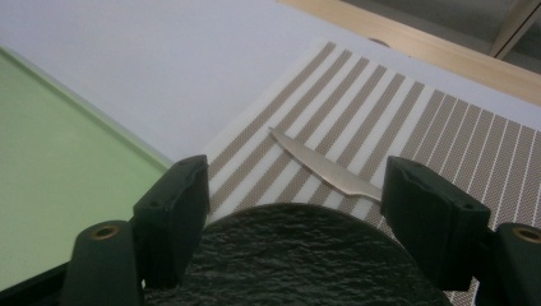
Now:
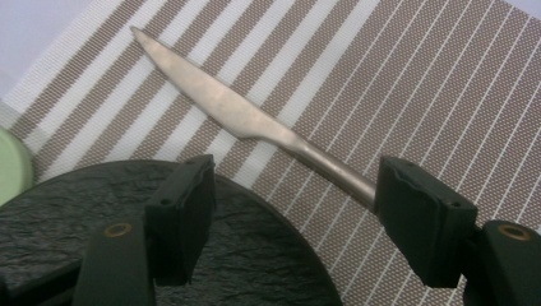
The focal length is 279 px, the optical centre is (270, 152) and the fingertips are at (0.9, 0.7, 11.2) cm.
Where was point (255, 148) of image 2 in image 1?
[358, 203]
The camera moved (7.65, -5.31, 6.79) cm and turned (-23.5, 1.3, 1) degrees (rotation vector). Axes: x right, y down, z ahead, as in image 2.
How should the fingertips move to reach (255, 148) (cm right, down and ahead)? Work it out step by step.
Same point in image 1: (358, 203)
Lens distortion: small
Corrected for the turn = (358, 203) rotated by (23.5, -1.3, -1) degrees = (352, 85)
Parallax in x = 352 - 255 = 97 px
Pixels from centre = 352 - 270 = 82 px
Depth = (focal length · move right - pixels from centre · move ahead) / parallax = (279 · 7.65 - 82 · 6.79) / 97 = (2134.35 - 556.78) / 97 = 1577.57 / 97 = 16.3 cm
Right of the camera = (x - centre x) · depth / focal length = (255 - 270) · 16.3 / 279 = -0.9 cm
Down from the camera = (y - centre y) · depth / focal length = (148 - 152) · 16.3 / 279 = -0.2 cm
From the fingertips = (right, down, depth) - fingertips = (-0.9, -0.2, 16.3) - (0.9, 0.7, 11.2) = (-1.8, -0.9, 5.1) cm
Between the fingers? no
